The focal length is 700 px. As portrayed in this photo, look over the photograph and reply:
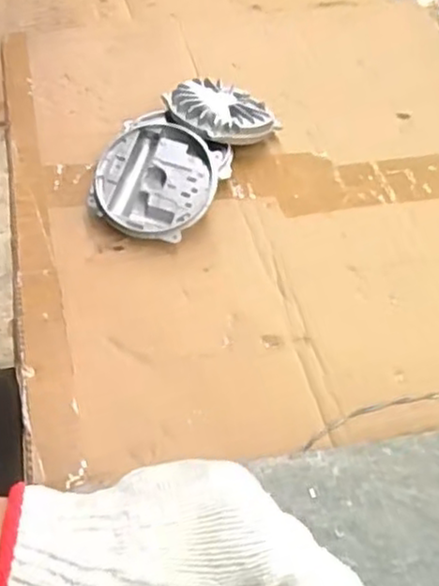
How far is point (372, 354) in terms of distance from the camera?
1.856 ft

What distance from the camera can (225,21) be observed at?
0.87 m

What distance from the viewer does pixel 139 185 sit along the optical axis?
0.62 meters

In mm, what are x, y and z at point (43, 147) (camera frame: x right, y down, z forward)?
(-182, -150, 692)

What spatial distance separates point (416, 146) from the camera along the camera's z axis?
738 mm

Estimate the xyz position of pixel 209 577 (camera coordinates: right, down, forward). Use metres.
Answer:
(-0.005, 0.107, 0.278)

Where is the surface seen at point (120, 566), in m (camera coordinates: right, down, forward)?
(-0.040, 0.106, 0.279)

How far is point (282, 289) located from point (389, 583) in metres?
0.26

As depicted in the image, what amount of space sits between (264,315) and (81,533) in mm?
315

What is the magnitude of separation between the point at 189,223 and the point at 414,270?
0.647 ft

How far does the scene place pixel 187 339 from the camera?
21.87 inches

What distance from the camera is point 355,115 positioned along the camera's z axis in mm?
769

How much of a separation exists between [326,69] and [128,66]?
0.23 meters

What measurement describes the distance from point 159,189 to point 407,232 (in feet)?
0.74

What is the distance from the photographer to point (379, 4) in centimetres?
90.1

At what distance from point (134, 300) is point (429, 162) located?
34.5 cm

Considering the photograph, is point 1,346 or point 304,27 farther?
point 304,27

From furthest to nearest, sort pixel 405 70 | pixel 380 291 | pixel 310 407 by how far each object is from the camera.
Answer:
pixel 405 70 → pixel 380 291 → pixel 310 407

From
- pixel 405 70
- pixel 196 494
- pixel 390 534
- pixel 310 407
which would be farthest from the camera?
pixel 405 70

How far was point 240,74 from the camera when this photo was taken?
0.79 metres

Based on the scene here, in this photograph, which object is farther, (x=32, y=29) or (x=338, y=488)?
(x=32, y=29)

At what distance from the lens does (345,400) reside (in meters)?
0.54

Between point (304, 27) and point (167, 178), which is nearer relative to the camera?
point (167, 178)
